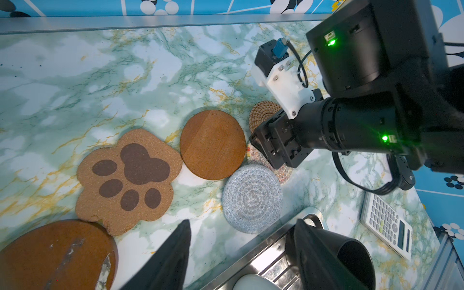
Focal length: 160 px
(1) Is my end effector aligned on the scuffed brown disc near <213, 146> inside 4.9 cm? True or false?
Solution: false
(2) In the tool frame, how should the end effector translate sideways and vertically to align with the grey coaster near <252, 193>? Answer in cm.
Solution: 2.2 cm to the right, then 12.7 cm down
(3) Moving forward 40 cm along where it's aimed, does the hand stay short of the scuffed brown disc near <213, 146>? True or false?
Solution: false
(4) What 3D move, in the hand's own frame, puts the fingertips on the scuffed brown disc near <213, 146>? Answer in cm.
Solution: 4.3 cm to the left, then 4.7 cm down, then 16.9 cm forward
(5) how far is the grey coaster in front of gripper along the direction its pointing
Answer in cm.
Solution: 15.1 cm
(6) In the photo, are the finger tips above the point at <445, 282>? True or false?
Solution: true
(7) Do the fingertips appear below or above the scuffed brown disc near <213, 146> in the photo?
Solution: below
